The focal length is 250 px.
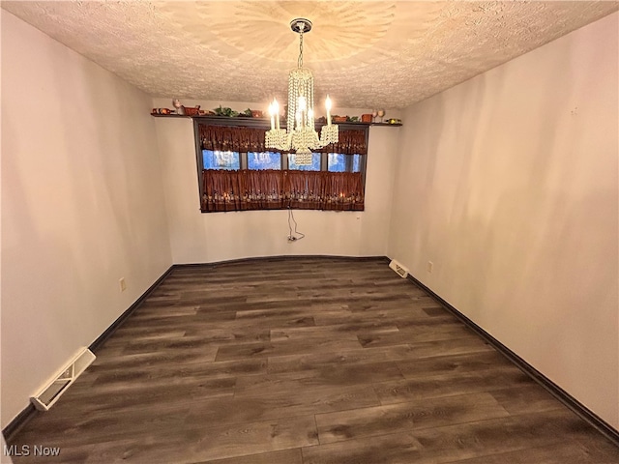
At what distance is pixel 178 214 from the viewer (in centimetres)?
362

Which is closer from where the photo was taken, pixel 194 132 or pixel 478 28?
pixel 478 28

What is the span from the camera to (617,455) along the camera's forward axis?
1.36 meters

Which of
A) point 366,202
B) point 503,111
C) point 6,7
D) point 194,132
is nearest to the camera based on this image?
point 6,7

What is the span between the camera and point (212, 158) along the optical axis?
11.8ft

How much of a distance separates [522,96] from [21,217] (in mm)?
3499

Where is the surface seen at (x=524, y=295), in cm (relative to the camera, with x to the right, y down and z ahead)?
(165, 48, 194)

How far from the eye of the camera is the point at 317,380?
1.82 metres

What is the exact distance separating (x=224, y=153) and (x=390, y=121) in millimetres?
2416

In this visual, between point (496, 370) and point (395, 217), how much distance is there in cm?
241

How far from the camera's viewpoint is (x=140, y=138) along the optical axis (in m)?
2.90

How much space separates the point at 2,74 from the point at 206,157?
2174mm

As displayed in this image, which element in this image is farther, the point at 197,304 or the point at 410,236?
the point at 410,236

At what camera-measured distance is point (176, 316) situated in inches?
101

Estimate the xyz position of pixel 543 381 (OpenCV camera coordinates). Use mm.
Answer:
(1661, 1062, 1799)

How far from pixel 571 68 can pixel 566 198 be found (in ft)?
2.71

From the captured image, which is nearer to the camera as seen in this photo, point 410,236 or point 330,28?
point 330,28

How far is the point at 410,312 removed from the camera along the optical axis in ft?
8.84

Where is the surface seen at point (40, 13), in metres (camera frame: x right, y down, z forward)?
(-1.54, -1.25, 1.44)

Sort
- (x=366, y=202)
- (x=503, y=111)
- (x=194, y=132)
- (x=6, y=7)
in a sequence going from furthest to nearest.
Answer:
1. (x=366, y=202)
2. (x=194, y=132)
3. (x=503, y=111)
4. (x=6, y=7)

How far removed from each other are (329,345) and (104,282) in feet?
6.77

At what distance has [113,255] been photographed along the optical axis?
2.38 metres

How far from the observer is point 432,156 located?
9.93ft
